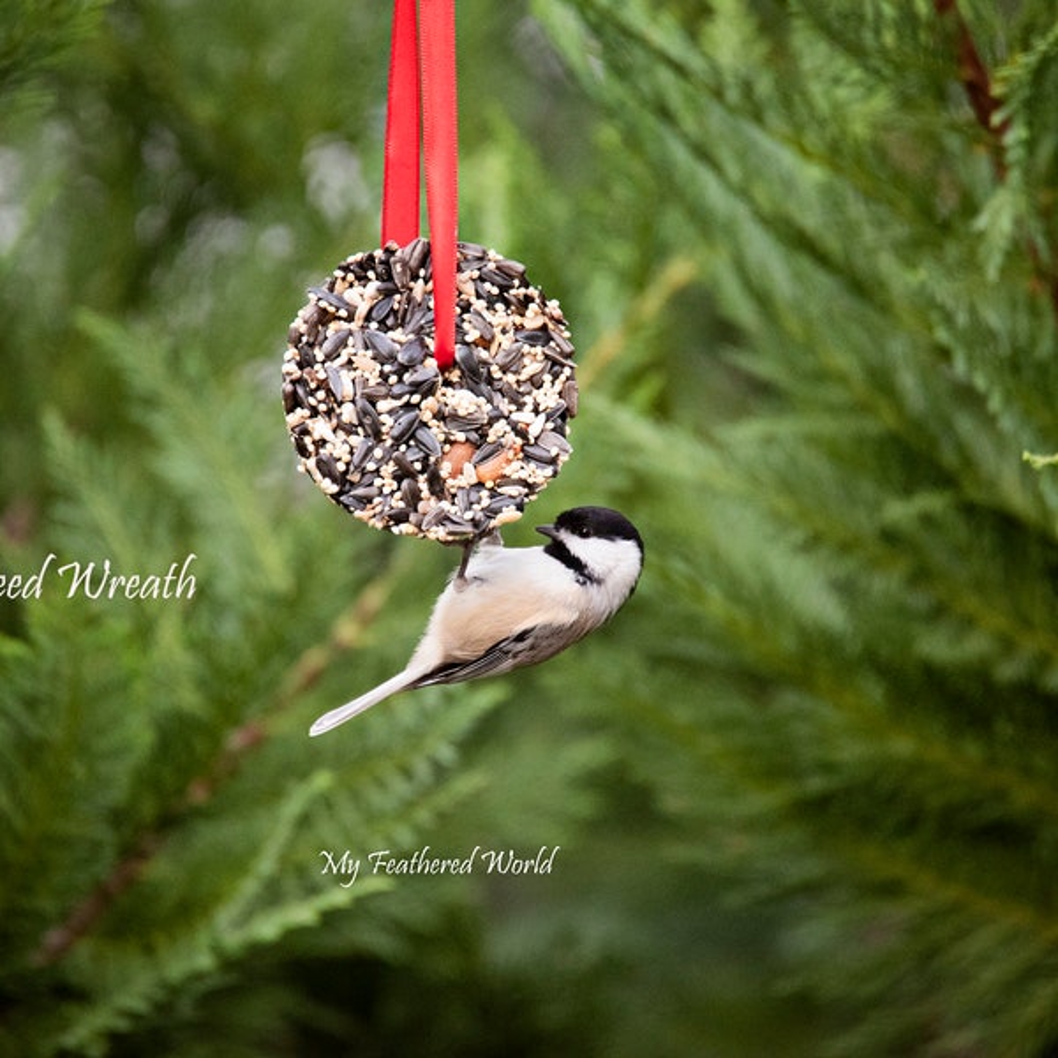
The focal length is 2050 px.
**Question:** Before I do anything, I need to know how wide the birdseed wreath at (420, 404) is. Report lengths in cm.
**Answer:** 9.6 cm

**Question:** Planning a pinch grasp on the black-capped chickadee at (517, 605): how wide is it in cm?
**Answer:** 4.2 cm

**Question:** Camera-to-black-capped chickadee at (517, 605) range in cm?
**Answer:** 66.2 cm

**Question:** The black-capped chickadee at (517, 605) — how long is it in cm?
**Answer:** 12.4 cm

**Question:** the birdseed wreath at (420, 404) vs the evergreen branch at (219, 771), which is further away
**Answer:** The evergreen branch

